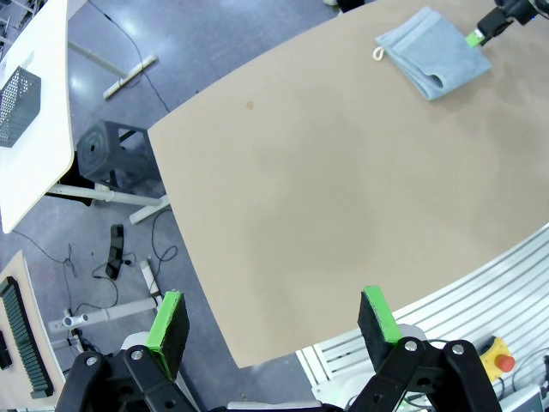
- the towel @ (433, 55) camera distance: 52.6 centimetres
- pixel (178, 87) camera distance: 178.2 centimetres
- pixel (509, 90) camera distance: 47.2 centimetres
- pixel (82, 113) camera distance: 207.4 centimetres
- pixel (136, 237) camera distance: 178.6 centimetres
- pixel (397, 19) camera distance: 55.3 centimetres
